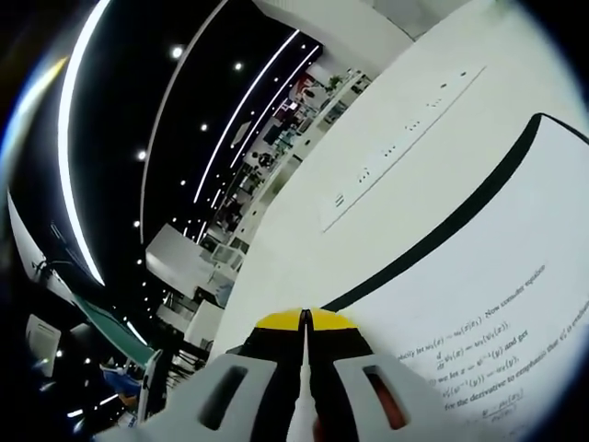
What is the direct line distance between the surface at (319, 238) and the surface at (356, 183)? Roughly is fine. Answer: around 8 cm
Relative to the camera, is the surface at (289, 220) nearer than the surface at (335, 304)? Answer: no
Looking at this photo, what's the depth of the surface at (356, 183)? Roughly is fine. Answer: around 23 cm
